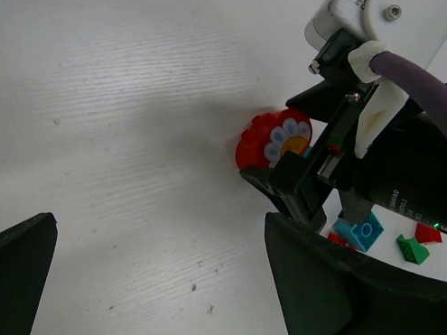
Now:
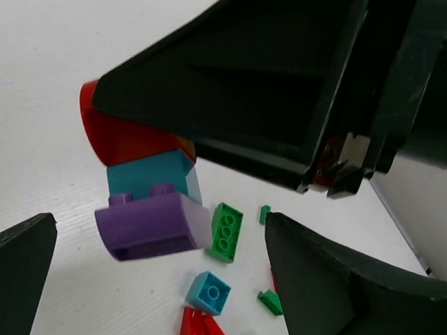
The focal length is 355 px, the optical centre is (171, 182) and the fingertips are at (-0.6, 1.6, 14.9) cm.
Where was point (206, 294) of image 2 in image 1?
[359, 230]
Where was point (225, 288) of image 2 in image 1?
[378, 228]
